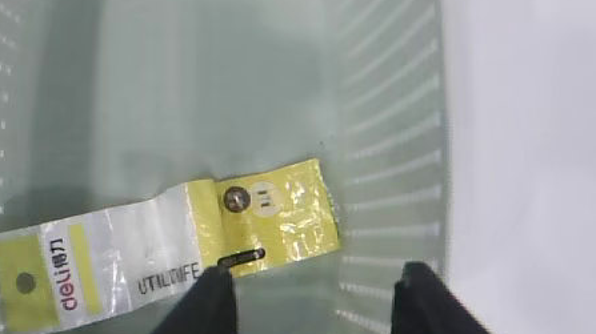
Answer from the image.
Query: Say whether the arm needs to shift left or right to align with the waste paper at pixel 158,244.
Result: left
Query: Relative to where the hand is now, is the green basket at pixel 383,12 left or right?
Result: right
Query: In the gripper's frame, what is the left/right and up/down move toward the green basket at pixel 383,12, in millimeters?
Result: right: 27; up: 22
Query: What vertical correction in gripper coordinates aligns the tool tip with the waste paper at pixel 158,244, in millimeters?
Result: down: 60
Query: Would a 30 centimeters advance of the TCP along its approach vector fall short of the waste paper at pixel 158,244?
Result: No.
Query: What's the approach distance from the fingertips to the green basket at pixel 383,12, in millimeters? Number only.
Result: 125
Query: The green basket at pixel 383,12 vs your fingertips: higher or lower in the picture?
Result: Higher.
